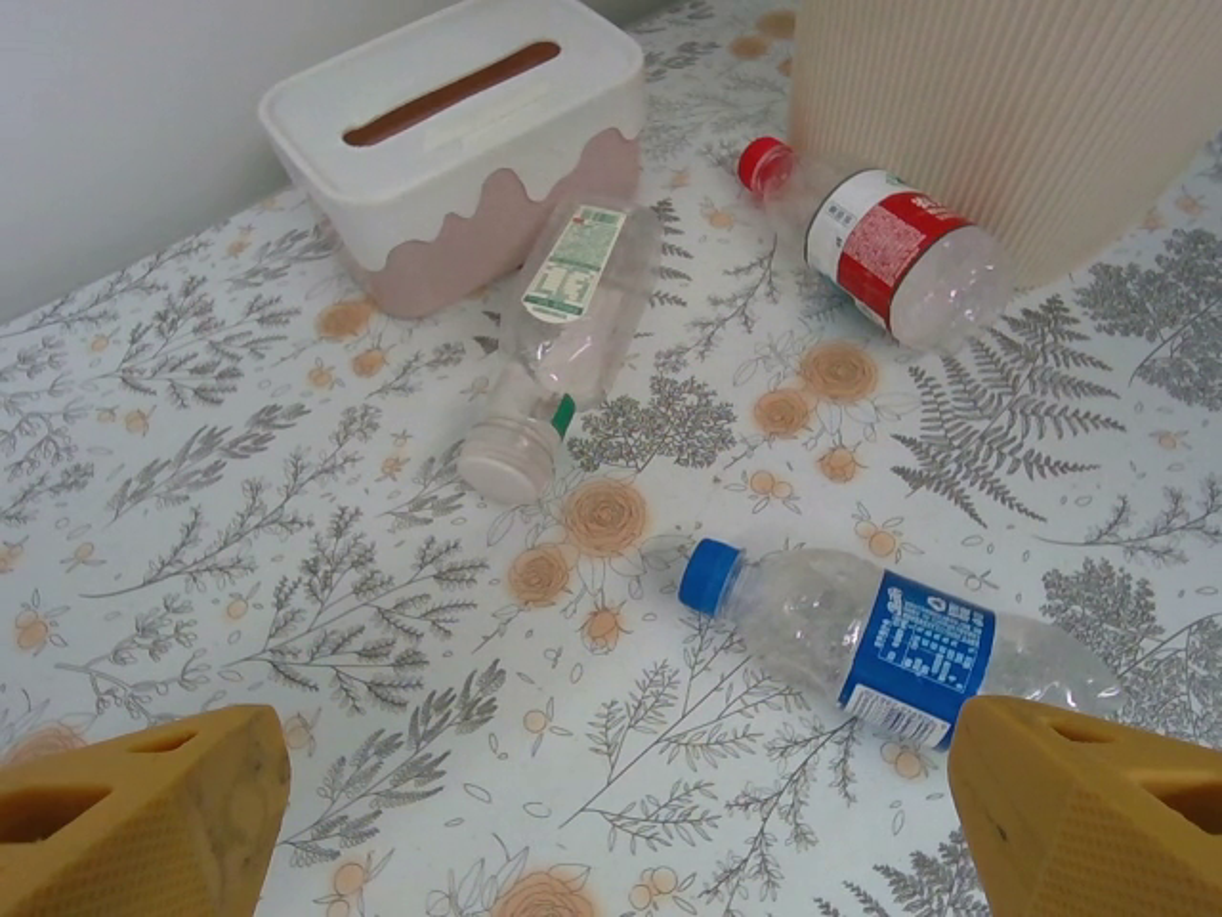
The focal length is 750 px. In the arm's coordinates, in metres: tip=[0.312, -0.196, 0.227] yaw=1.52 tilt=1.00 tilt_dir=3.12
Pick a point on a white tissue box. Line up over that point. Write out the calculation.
White tissue box: at (459, 136)
Where the gripper would land: (650, 862)
Gap right in the picture ≈ -0.082 m
Gap up in the picture ≈ 0.314 m
Picture right, in the arm's axes = (cos(yaw), sin(yaw)) = (cos(1.52), sin(1.52)) = (0.051, 0.999)
Picture up, in the arm's axes = (-sin(yaw), cos(yaw)) = (-0.999, 0.051)
Move = gap right × picture right + gap up × picture up = -0.082 × (0.051, 0.999) + 0.314 × (-0.999, 0.051) = (-0.318, -0.066) m
New position = tip + move = (0.312, -0.196) + (-0.318, -0.066) = (-0.006, -0.262) m
Length of the move = √((-0.318)² + (-0.066)²) = 0.325 m
Lined up already (within 0.02 m)? 0.325 ≥ 0.02, so no
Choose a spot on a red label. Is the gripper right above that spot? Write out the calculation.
Red label: at (890, 247)
Where the gripper would land: (650, 862)
Gap right in the picture ≈ 0.123 m
Gap up in the picture ≈ 0.251 m
Picture right, in the arm's axes = (cos(yaw), sin(yaw)) = (cos(1.52), sin(1.52)) = (0.051, 0.999)
Picture up, in the arm's axes = (-sin(yaw), cos(yaw)) = (-0.999, 0.051)
Move = gap right × picture right + gap up × picture up = 0.123 × (0.051, 0.999) + 0.251 × (-0.999, 0.051) = (-0.244, 0.136) m
New position = tip + move = (0.312, -0.196) + (-0.244, 0.136) = (0.068, -0.060) m
Length of the move = √((-0.244)² + 0.136²) = 0.279 m
Lined up (within 0.02 m)? 0.279 ≥ 0.02, so no
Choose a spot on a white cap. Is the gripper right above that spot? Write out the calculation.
White cap: at (508, 461)
Where the gripper would land: (650, 862)
Gap right in the picture ≈ -0.056 m
Gap up in the picture ≈ 0.154 m
Picture right, in the arm's axes = (cos(yaw), sin(yaw)) = (cos(1.52), sin(1.52)) = (0.051, 0.999)
Picture up, in the arm's axes = (-sin(yaw), cos(yaw)) = (-0.999, 0.051)
Move = gap right × picture right + gap up × picture up = -0.056 × (0.051, 0.999) + 0.154 × (-0.999, 0.051) = (-0.157, -0.048) m
New position = tip + move = (0.312, -0.196) + (-0.157, -0.048) = (0.155, -0.244) m
Length of the move = √((-0.157)² + (-0.048)²) = 0.164 m
Lined up (within 0.02 m)? 0.164 ≥ 0.02, so no
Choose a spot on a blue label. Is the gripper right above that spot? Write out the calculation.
Blue label: at (898, 639)
Where the gripper would land: (650, 862)
Gap right in the picture ≈ 0.091 m
Gap up in the picture ≈ 0.066 m
Picture right, in the arm's axes = (cos(yaw), sin(yaw)) = (cos(1.52), sin(1.52)) = (0.051, 0.999)
Picture up, in the arm's axes = (-sin(yaw), cos(yaw)) = (-0.999, 0.051)
Move = gap right × picture right + gap up × picture up = 0.091 × (0.051, 0.999) + 0.066 × (-0.999, 0.051) = (-0.061, 0.094) m
New position = tip + move = (0.312, -0.196) + (-0.061, 0.094) = (0.251, -0.102) m
Length of the move = √((-0.061)² + 0.094²) = 0.112 m
Lined up (within 0.02 m)? 0.112 ≥ 0.02, so no
